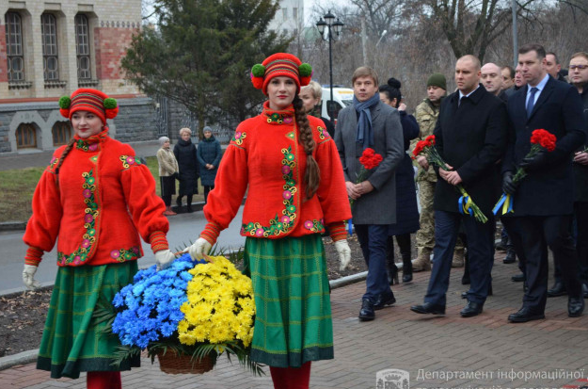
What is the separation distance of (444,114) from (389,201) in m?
0.94

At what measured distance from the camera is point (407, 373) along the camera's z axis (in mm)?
6433

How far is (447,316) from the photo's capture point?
8.36 metres

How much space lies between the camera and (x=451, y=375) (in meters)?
6.36

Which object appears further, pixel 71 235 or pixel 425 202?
pixel 425 202

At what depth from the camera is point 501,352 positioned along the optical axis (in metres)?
6.92

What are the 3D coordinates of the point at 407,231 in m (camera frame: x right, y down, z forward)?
(1.17, 0.38, 9.47)

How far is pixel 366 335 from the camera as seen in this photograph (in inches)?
303

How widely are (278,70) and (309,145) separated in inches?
19.6

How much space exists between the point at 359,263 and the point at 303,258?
609cm

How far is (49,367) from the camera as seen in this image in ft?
18.6

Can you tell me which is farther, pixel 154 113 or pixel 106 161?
pixel 154 113

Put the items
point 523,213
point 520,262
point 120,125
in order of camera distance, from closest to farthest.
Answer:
point 523,213 → point 520,262 → point 120,125

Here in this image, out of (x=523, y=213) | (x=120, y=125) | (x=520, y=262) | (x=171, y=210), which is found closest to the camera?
(x=523, y=213)

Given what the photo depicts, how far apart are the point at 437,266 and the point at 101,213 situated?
3.47 metres

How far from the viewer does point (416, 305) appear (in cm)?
830

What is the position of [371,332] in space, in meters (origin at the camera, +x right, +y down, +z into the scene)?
(0.66, 1.17, 7.83)

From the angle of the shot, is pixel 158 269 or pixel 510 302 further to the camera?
pixel 510 302

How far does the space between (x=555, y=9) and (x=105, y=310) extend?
145 ft

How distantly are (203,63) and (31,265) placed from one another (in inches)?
1053

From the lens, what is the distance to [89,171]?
570 cm

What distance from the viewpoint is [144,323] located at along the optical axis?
5257mm

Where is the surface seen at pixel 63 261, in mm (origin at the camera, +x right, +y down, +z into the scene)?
(-1401, 406, 5621)
